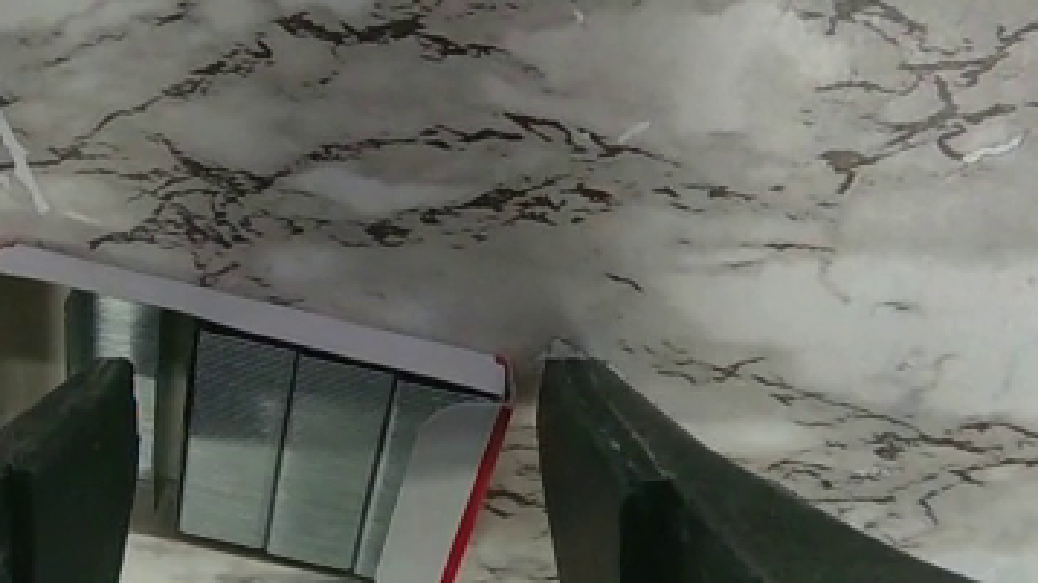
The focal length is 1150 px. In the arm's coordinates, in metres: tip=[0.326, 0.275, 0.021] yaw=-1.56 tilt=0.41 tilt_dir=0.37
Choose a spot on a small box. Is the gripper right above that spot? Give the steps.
Small box: pixel (311, 442)
Going straight down, the gripper lands at: (338, 377)
Offset right in the picture ≈ -0.003 m
Offset up in the picture ≈ -0.008 m
Picture right, in the arm's axes = (cos(yaw), sin(yaw)) = (cos(-1.56), sin(-1.56)) = (0.011, -1.000)
Picture up, in the arm's axes = (-sin(yaw), cos(yaw)) = (1.000, 0.011)
Move = offset right × picture right + offset up × picture up = -0.003 × (0.011, -1.000) + (-0.008) × (1.000, 0.011) = (-0.008, 0.003) m
New position = tip + move = (0.326, 0.275) + (-0.008, 0.003) = (0.318, 0.278) m
Length of the move = √((-0.008)² + 0.003²) = 0.009 m
Lined up (within 0.02 m)? 0.009 < 0.02, so yes
